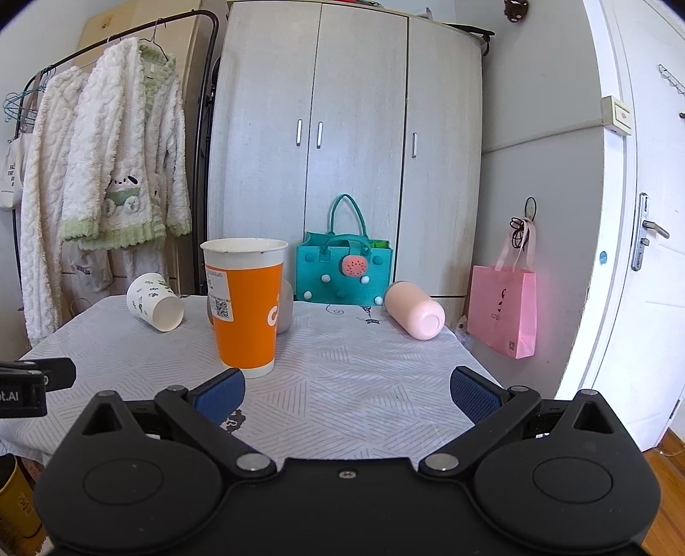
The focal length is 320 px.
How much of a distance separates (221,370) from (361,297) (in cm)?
73.4

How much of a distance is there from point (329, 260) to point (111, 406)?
3.025 ft

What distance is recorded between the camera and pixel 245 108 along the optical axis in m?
0.954

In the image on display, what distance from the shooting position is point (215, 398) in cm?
10.0

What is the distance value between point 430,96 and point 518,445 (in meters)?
1.331

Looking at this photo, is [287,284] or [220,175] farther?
[220,175]

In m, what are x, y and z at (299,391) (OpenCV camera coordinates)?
(-0.046, 0.092, 0.307)

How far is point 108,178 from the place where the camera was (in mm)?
614

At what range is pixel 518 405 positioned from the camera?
0.076 m

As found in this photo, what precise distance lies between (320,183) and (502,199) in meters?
0.691

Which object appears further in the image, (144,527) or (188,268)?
(188,268)

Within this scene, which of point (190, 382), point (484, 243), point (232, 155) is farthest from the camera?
point (484, 243)

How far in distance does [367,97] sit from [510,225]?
691 mm

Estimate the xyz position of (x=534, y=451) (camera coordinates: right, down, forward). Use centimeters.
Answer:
(3.8, 3.1, 5.0)

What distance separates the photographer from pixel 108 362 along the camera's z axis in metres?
0.298

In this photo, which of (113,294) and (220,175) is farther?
(113,294)

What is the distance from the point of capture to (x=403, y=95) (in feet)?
3.387

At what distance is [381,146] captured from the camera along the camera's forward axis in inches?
42.68

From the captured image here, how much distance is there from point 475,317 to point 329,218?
0.643 m

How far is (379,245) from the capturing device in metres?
1.087

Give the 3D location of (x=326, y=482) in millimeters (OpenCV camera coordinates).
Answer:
(-4, 34, 52)

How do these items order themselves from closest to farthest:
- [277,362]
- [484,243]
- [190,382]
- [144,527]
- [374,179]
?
[144,527], [190,382], [277,362], [374,179], [484,243]

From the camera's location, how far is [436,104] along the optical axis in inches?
41.85
